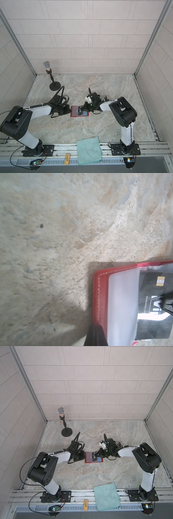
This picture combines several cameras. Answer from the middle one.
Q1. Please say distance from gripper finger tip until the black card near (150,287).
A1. 8.1 cm

